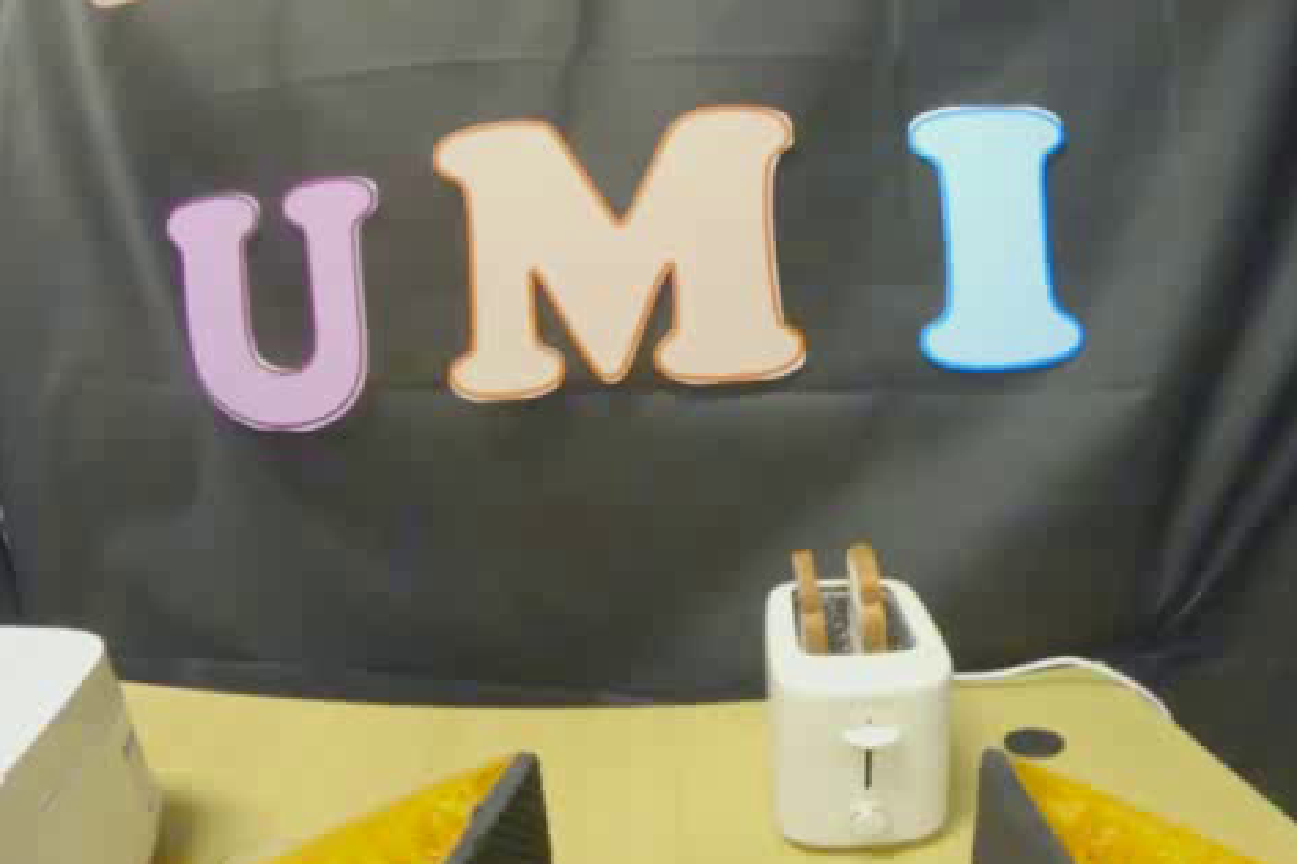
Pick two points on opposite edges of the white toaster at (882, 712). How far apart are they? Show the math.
Real size ≈ 11.9 cm
Opposite edges: (769, 716), (948, 711)
Size in the image = √((948 − 769)² + (716 − 711)²) = 179 px
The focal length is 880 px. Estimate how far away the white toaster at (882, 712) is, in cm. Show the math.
Distance from the camera = focal length × real size / size in the image = 880 × 11.9 / 179 = 58.5 cm
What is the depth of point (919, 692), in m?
0.546
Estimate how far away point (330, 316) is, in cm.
85.3
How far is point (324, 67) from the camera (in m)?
0.821
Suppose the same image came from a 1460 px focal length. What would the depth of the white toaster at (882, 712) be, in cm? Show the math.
Distance from the camera = focal length × real size / size in the image = 1460 × 11.9 / 179 = 97.1 cm
